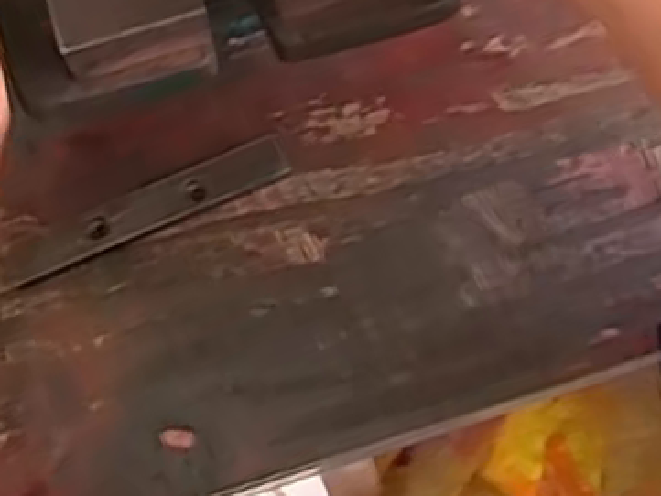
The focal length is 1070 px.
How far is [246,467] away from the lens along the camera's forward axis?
35.3cm

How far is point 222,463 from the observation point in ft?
1.162

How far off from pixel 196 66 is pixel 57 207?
9.9 centimetres

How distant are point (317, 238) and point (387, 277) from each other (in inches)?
1.07

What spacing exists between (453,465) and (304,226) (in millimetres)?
253

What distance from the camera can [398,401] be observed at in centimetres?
35.9

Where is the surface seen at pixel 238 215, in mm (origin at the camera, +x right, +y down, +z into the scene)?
(-32, -12, 375)

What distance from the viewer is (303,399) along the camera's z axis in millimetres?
358

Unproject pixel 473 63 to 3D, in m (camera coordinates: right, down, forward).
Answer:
(0.052, -0.067, 0.386)

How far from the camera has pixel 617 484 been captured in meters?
0.601

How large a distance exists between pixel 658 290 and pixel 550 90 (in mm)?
79

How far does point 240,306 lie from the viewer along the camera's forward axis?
36.5 cm

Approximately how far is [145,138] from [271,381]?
98 mm

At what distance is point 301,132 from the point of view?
1.232 feet

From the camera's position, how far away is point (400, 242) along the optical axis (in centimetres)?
36.7

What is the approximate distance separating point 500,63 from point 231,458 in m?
0.169

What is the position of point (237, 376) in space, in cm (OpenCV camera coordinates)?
(-3.1, 4.3, 36.0)

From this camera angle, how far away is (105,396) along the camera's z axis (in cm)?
35.7
